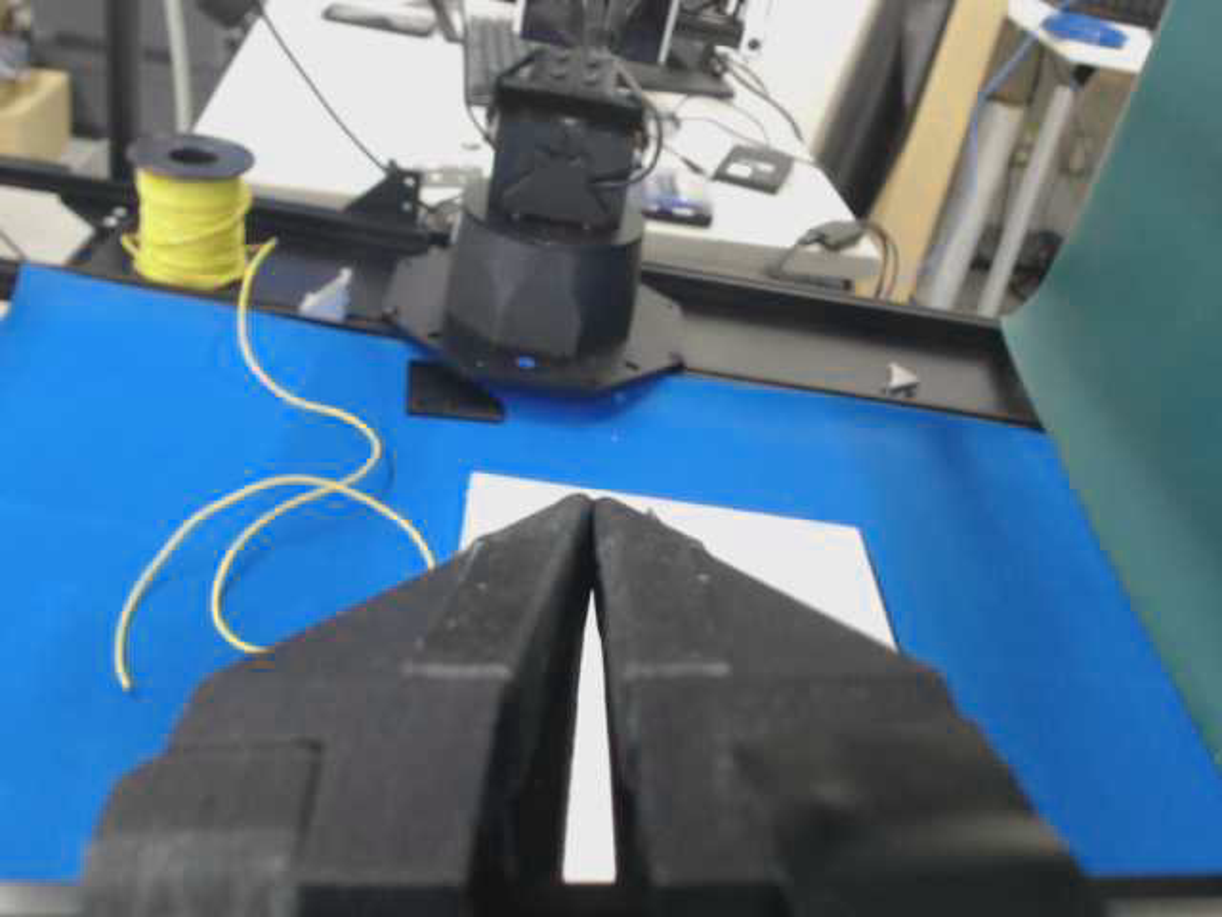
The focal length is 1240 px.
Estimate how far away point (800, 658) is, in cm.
8.5
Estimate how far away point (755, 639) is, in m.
0.089
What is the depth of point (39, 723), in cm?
48.4
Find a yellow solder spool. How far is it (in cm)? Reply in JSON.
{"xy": [188, 213], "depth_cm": 79.4}
